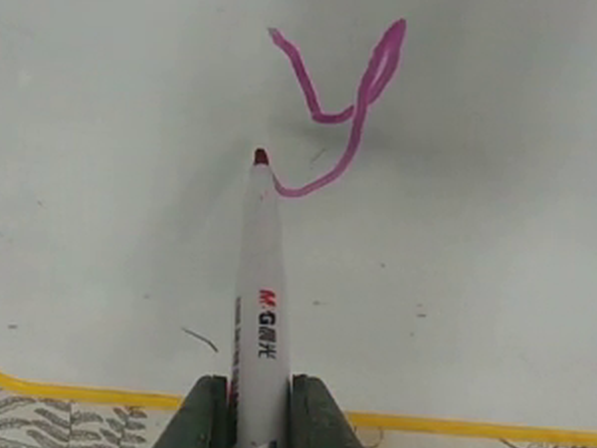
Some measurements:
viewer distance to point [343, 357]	24.1 centimeters.
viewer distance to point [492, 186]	20.0 centimeters.
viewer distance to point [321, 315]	23.1 centimeters.
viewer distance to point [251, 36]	18.2 centimeters.
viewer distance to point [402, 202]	20.5 centimeters.
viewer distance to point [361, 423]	25.9 centimeters.
